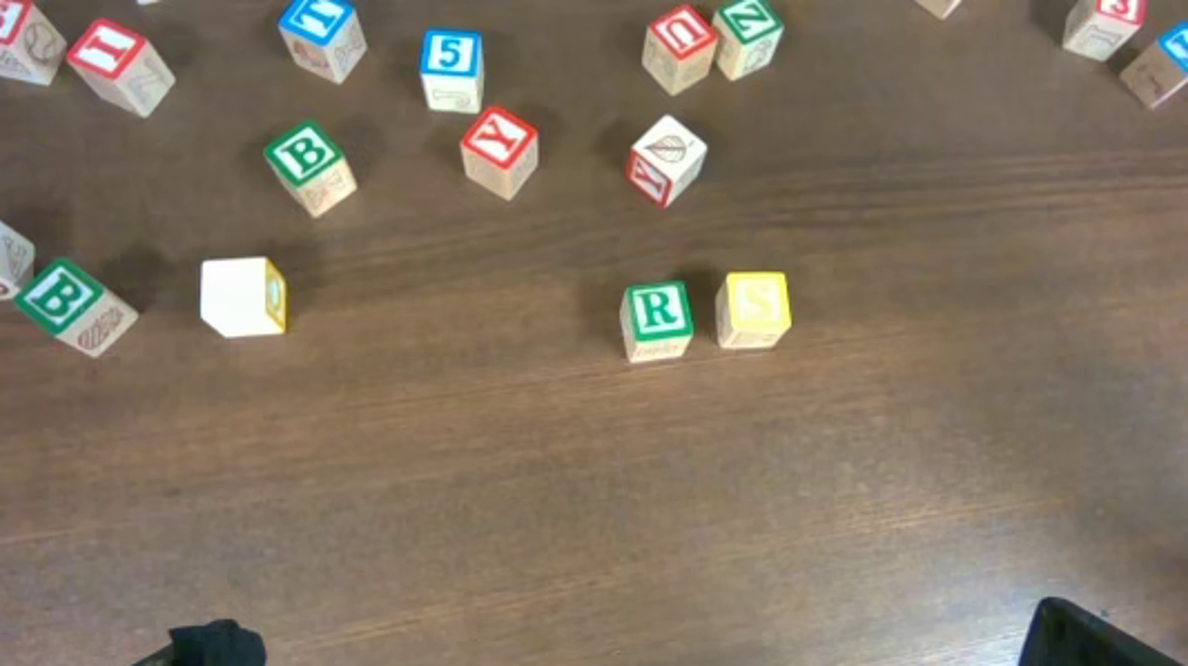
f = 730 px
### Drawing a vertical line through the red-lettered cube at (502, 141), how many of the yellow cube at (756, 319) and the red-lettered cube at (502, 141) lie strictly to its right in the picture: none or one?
One

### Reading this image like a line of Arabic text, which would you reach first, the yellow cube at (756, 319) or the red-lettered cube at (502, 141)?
The yellow cube

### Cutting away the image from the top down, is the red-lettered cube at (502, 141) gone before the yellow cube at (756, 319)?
Yes

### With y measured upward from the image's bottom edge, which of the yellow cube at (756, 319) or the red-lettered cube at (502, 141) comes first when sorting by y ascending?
The yellow cube

